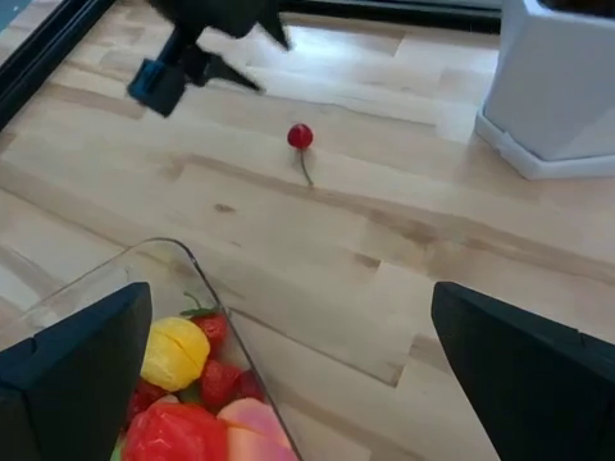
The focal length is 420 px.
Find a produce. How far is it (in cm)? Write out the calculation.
Pixel: (177, 352)
Edges: (167, 389), (185, 319)
Size in pixels = sqrt((185 - 167)^2 + (389 - 319)^2) = 72 px
Actual size ≈ 4.7 cm
Distance = focal length * actual size / size in pixels = 420 * 4.7 / 72 = 27.4 cm
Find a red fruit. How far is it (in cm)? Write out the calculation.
Pixel: (219, 377)
Edges: (199, 380), (235, 390)
Size in pixels = sqrt((235 - 199)^2 + (390 - 380)^2) = 37 px
Actual size ≈ 2.7 cm
Distance = focal length * actual size / size in pixels = 420 * 2.7 / 37 = 30.6 cm
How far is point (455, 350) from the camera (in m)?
0.098
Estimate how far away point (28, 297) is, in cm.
41.2
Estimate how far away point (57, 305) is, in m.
0.399
